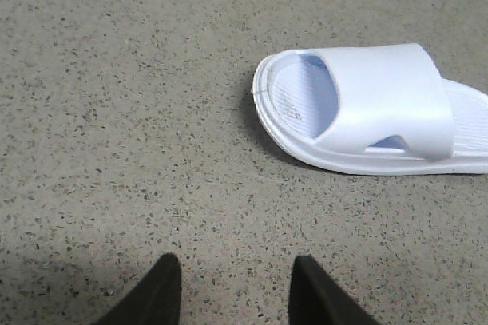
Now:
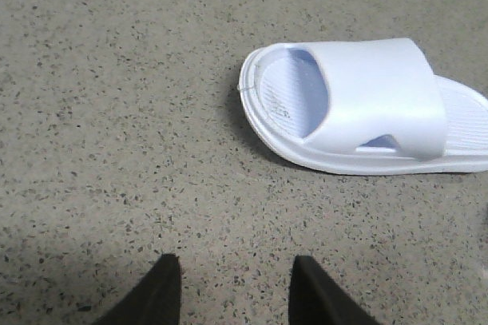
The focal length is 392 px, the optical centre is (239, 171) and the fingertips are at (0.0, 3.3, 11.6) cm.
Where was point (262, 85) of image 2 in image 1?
[274, 89]
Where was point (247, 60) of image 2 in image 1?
[260, 65]
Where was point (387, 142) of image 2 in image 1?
[396, 143]
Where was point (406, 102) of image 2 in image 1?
[414, 104]
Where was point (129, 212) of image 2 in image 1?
[149, 207]
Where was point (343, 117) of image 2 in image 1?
[352, 119]
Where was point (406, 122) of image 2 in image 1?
[414, 123]
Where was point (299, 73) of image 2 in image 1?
[311, 77]
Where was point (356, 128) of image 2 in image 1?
[365, 129]
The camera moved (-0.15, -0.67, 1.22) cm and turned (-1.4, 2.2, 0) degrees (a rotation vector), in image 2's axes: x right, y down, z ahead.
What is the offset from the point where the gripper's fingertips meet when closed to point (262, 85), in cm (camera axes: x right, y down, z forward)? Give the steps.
In image 1: (274, 89)
Lens distortion: small
With the camera's turn undone = (274, 89) rotated by (1.4, -2.2, 0) degrees = (259, 79)
Shift in y = 79 − 85 = -6 px, too small to triangulate
Estimated depth ≈ 24.2 cm
Right of the camera = (x − centre x) × depth ÷ focal length = (262 − 239) × 24.2 ÷ 392 = 1.4 cm
Down from the camera = (y − centre y) × depth ÷ focal length = (85 − 171) × 24.2 ÷ 392 = -5.3 cm
From the fingertips = (right, down, depth) − fingertips = (1.4, -5.3, 24.2) − (0.0, 3.3, 11.6) = (1.4, -8.6, 12.6) cm
Would the fingertips close on that exact spot? no
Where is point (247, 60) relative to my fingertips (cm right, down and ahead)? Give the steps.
In image 1: (260, 65)
Lens distortion: small
With the camera's turn undone = (260, 65) rotated by (1.4, -2.2, 0) degrees = (245, 55)
Shift in y = 55 − 60 = -5 px, too small to triangulate
Estimated depth ≈ 25.1 cm
Right of the camera = (x − centre x) × depth ÷ focal length = (247 − 239) × 25.1 ÷ 392 = 0.5 cm
Down from the camera = (y − centre y) × depth ÷ focal length = (60 − 171) × 25.1 ÷ 392 = -7.1 cm
From the fingertips = (right, down, depth) − fingertips = (0.5, -7.1, 25.1) − (0.0, 3.3, 11.6) = (0.5, -10.4, 13.5) cm
Would the fingertips close on that exact spot? no
